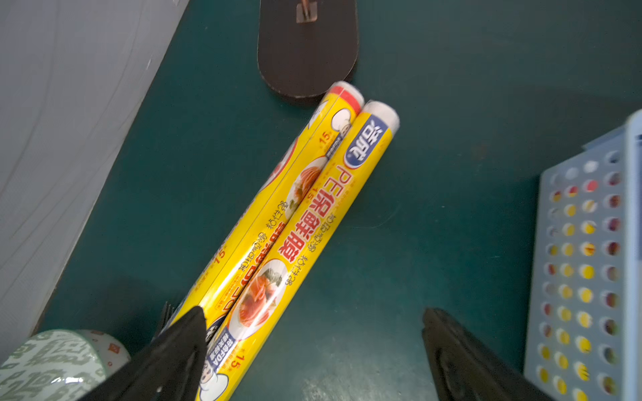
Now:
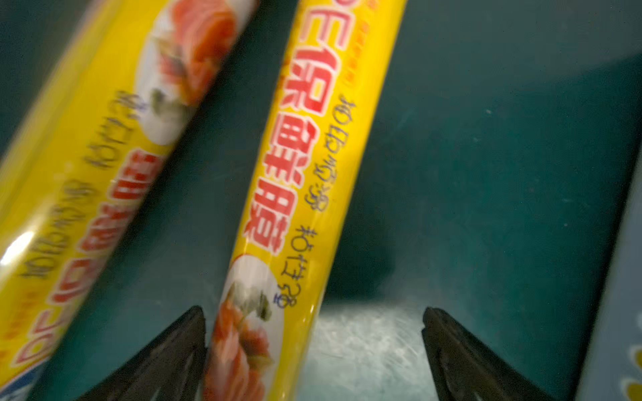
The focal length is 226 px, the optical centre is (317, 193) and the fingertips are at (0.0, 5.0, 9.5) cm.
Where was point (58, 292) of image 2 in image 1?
[243, 279]
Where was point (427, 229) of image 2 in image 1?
[413, 268]
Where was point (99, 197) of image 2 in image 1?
[266, 240]
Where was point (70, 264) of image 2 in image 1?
[250, 267]
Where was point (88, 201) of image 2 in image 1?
[263, 241]
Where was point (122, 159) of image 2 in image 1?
[276, 225]
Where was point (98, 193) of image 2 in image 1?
[266, 238]
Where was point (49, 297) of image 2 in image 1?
[241, 280]
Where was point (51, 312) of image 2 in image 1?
[239, 288]
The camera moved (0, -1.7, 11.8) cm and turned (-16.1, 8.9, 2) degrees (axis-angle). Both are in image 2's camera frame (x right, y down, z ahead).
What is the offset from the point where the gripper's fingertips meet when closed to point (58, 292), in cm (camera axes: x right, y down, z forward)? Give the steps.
In image 1: (243, 279)
Lens distortion: small
With the camera's turn undone = (243, 279) rotated by (16.1, -8.9, -2) degrees = (210, 218)
Parallax in x = 210 - 58 = 152 px
Pixels from centre = 210 - 317 = -107 px
Depth = (focal length * move right - pixels from centre * move ahead) / parallax = (226 * 0 - (-107) * 11.8) / 152 = (0 - (-1262.6)) / 152 = 1262.6 / 152 = 8.3 cm
Right of the camera: about -9.5 cm
Down from the camera: about 3.4 cm
From the fingertips = (right, down, depth) - fingertips = (-9.5, 3.4, 8.3) - (0.0, 5.0, 9.5) = (-9.5, -1.6, -1.2) cm
Between the fingers? no
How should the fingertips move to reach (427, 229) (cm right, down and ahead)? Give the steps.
In image 1: (413, 268)
Lens distortion: small
With the camera's turn undone = (413, 268) rotated by (16.1, -8.9, -2) degrees = (371, 197)
Parallax in x = 371 - 427 = -56 px
Pixels from centre = 371 - 317 = 54 px
Depth = (focal length * move right - pixels from centre * move ahead) / parallax = (226 * 0 - 54 * 11.8) / (-56) = (0 - 637.2) / (-56) = -637.2 / (-56) = 11.4 cm
Right of the camera = (x - centre x) * depth / focal length = (427 - 317) * 11.4 / 226 = 5.5 cm
Down from the camera = (y - centre y) * depth / focal length = (229 - 193) * 11.4 / 226 = 1.8 cm
From the fingertips = (right, down, depth) - fingertips = (5.5, 1.8, 11.4) - (0.0, 5.0, 9.5) = (5.5, -3.2, 1.9) cm
Between the fingers? no
